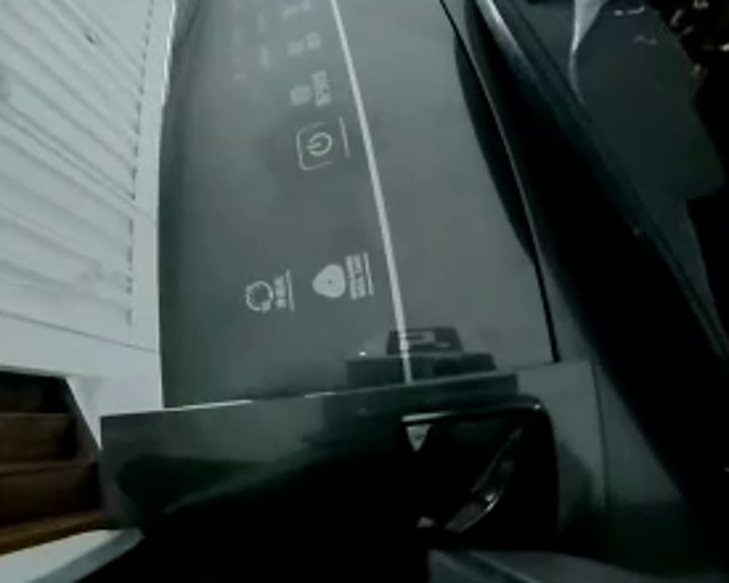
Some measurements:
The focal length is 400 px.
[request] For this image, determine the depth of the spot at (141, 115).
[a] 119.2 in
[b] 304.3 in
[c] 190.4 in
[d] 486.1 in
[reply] a
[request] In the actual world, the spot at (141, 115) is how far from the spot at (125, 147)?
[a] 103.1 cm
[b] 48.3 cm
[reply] b
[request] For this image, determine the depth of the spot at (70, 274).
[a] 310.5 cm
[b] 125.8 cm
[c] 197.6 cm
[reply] c
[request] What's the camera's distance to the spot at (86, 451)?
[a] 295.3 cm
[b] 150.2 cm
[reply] b
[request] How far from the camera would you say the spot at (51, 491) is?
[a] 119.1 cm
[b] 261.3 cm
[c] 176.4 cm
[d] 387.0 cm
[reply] a
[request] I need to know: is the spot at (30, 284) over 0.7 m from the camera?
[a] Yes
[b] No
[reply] a
